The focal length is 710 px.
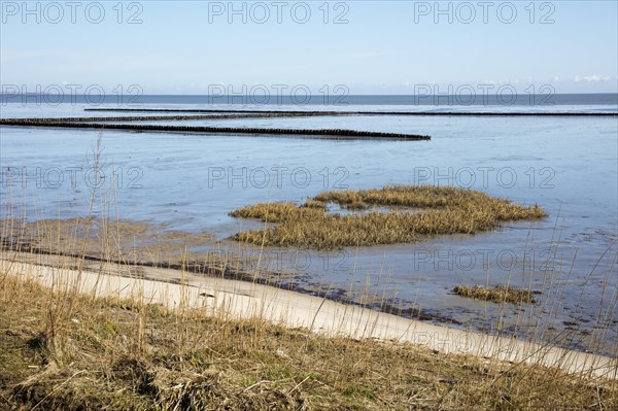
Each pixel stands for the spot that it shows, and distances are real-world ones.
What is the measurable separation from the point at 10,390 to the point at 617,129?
70.1 m

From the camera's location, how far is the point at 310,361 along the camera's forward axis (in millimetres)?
6355

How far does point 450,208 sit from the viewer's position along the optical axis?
21.8 metres

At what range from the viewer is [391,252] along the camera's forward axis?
16125 mm

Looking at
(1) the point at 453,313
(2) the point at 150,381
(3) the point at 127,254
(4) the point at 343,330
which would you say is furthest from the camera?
(3) the point at 127,254

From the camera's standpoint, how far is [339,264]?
15.0 m

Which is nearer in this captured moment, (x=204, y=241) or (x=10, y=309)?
(x=10, y=309)

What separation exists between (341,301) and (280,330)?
4.15 metres

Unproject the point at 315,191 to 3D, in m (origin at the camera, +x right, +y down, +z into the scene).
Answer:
(0.26, -0.56, 27.72)

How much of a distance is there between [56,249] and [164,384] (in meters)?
11.4

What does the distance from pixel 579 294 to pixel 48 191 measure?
20.1 m

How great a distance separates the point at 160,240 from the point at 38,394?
12.4 m

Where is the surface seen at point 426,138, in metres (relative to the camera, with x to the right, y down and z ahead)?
(9.49, -5.39, 57.09)

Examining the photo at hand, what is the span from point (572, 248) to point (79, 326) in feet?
44.3

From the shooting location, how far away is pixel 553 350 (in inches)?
360

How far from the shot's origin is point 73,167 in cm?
3462

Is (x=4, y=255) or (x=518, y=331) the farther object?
(x=4, y=255)

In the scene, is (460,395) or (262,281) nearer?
(460,395)

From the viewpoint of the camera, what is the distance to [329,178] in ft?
105

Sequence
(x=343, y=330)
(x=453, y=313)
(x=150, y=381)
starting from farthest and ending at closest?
(x=453, y=313) > (x=343, y=330) > (x=150, y=381)

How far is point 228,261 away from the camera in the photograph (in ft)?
48.3

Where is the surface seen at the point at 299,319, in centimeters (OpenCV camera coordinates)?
(-14, 158, 980)

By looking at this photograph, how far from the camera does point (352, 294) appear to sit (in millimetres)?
12461
